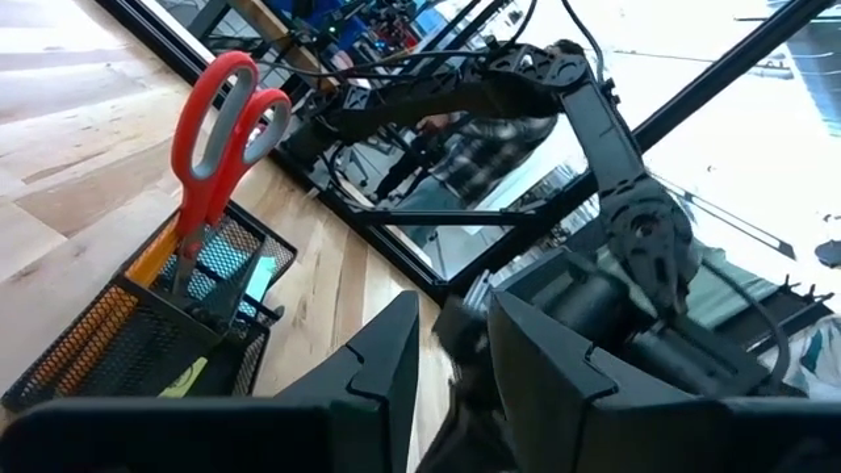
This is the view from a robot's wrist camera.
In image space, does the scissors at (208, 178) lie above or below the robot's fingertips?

above

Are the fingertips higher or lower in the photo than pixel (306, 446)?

higher

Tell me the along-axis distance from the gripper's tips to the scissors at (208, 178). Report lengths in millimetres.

124 millimetres

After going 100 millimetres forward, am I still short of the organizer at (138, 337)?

no

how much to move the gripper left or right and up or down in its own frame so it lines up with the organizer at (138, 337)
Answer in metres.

left by 0.148 metres; down by 0.059 metres

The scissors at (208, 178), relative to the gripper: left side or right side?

left

